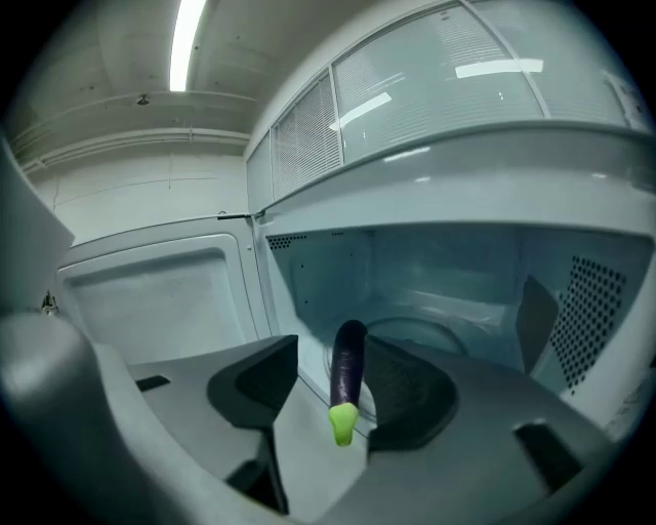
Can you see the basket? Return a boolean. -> False
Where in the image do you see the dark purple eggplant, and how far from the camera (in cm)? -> (x=349, y=371), 13.8 centimetres
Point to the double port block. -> Not in the image.
